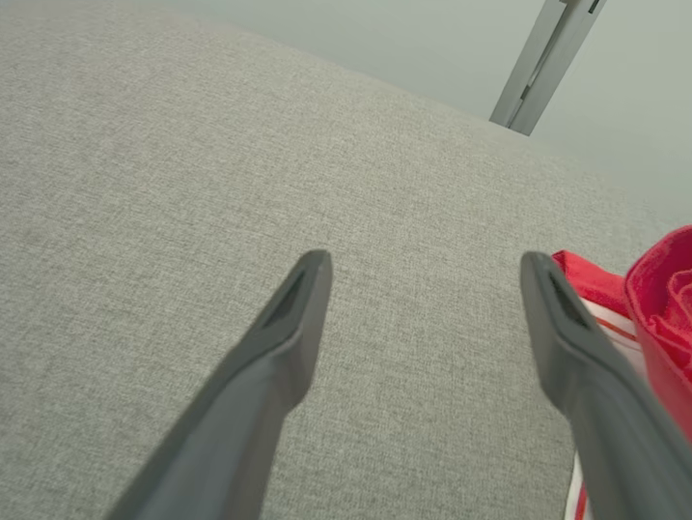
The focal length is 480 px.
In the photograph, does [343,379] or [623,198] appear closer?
[343,379]

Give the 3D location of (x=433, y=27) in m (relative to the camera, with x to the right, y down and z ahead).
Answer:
(0.130, -0.345, 0.669)

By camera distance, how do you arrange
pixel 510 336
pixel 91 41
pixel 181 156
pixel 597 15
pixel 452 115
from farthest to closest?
pixel 597 15 > pixel 452 115 > pixel 91 41 > pixel 181 156 > pixel 510 336

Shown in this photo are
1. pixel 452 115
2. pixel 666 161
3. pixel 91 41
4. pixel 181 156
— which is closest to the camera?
pixel 181 156

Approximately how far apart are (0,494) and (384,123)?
30.8 centimetres

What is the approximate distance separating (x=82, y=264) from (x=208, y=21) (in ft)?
1.09

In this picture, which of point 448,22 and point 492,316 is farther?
point 448,22

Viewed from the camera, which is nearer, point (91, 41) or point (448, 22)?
point (91, 41)

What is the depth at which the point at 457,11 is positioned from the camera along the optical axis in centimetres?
65.0

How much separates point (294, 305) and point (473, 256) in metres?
0.20

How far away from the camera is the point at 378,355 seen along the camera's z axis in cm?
21.2

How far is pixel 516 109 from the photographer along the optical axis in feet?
2.40

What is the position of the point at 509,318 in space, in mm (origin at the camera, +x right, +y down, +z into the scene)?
(87, 31, 244)

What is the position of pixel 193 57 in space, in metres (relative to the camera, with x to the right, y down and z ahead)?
(-0.116, -0.155, 0.368)

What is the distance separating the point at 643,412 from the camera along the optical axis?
62 millimetres

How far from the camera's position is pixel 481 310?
24.2 centimetres

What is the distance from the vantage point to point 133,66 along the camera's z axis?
1.097ft

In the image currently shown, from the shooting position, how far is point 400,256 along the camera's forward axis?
0.26 meters

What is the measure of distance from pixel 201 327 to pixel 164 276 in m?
0.03

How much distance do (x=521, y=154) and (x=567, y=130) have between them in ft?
1.35

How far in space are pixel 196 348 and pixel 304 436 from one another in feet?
0.18

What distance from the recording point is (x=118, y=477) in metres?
0.16

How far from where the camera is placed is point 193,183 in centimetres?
26.0
